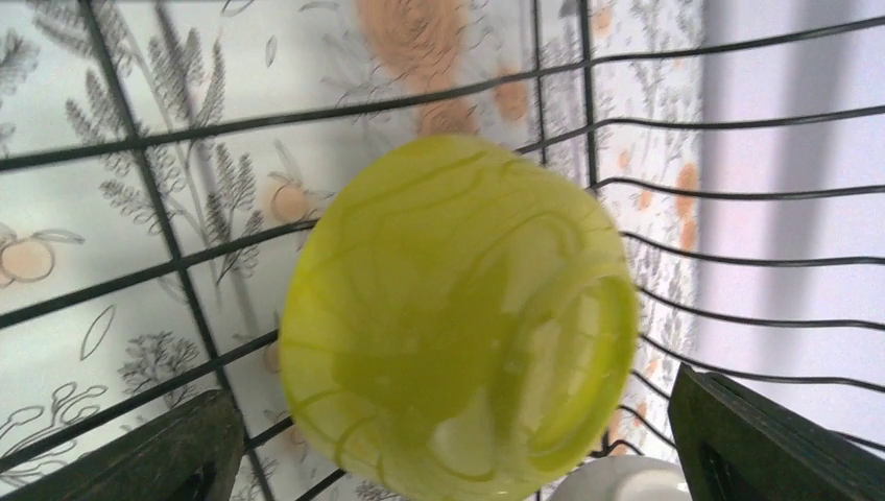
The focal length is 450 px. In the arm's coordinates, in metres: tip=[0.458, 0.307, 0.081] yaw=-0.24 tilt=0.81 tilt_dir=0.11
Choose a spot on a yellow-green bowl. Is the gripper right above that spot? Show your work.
Yellow-green bowl: at (459, 313)
Spot straight below the gripper: (451, 412)
Offset right in the picture: about 0.004 m
Offset up in the picture: about 0.021 m
Picture right, in the arm's axes = (cos(yaw), sin(yaw)) = (cos(-0.24), sin(-0.24)) = (0.971, -0.238)
Picture up, in the arm's axes = (-sin(yaw), cos(yaw)) = (0.238, 0.971)
Move = offset right * picture right + offset up * picture up = 0.004 * (0.971, -0.238) + 0.021 * (0.238, 0.971) = (0.009, 0.019) m
Target = tip + move = (0.458, 0.307) + (0.009, 0.019) = (0.467, 0.326) m
Length of the move = sqrt(0.009^2 + 0.019^2) = 0.021 m
Lined up (within 0.02 m)? 0.021 >= 0.02, so no
